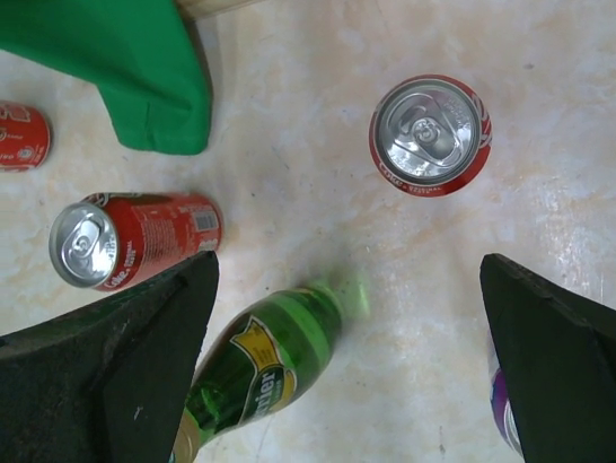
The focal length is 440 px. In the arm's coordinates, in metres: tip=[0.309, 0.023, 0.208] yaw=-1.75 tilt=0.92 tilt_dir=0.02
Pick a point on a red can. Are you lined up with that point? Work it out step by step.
Red can: pixel (24, 124)
Spot straight below the gripper: (417, 227)
Error right in the picture ≈ -0.346 m
Error up in the picture ≈ 0.086 m
Picture right, in the arm's axes = (cos(yaw), sin(yaw)) = (cos(-1.75), sin(-1.75)) = (-0.178, -0.984)
Picture up, in the arm's axes = (-sin(yaw), cos(yaw)) = (0.984, -0.178)
Move = error right * picture right + error up * picture up = -0.346 * (-0.178, -0.984) + 0.086 * (0.984, -0.178) = (0.146, 0.325) m
Goal = tip + move = (0.309, 0.023) + (0.146, 0.325) = (0.455, 0.348) m
Distance to move = sqrt(0.146^2 + 0.325^2) = 0.356 m
Lined up (within 0.02 m)? 0.356 >= 0.02, so no
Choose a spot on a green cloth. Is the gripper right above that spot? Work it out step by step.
Green cloth: pixel (88, 11)
Spot straight below the gripper: (417, 227)
Error right in the picture ≈ -0.230 m
Error up in the picture ≈ 0.155 m
Picture right, in the arm's axes = (cos(yaw), sin(yaw)) = (cos(-1.75), sin(-1.75)) = (-0.178, -0.984)
Picture up, in the arm's axes = (-sin(yaw), cos(yaw)) = (0.984, -0.178)
Move = error right * picture right + error up * picture up = -0.230 * (-0.178, -0.984) + 0.155 * (0.984, -0.178) = (0.193, 0.199) m
Goal = tip + move = (0.309, 0.023) + (0.193, 0.199) = (0.502, 0.222) m
Distance to move = sqrt(0.193^2 + 0.199^2) = 0.277 m
Lined up (within 0.02 m)? 0.277 >= 0.02, so no
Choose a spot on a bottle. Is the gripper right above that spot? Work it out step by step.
Bottle: pixel (272, 352)
Spot straight below the gripper: (417, 227)
Error right in the picture ≈ -0.070 m
Error up in the picture ≈ -0.068 m
Picture right, in the arm's axes = (cos(yaw), sin(yaw)) = (cos(-1.75), sin(-1.75)) = (-0.178, -0.984)
Picture up, in the arm's axes = (-sin(yaw), cos(yaw)) = (0.984, -0.178)
Move = error right * picture right + error up * picture up = -0.070 * (-0.178, -0.984) + (-0.068) * (0.984, -0.178) = (-0.054, 0.081) m
Goal = tip + move = (0.309, 0.023) + (-0.054, 0.081) = (0.255, 0.104) m
Distance to move = sqrt((-0.054)^2 + 0.081^2) = 0.097 m
Lined up (within 0.02 m)? 0.097 >= 0.02, so no
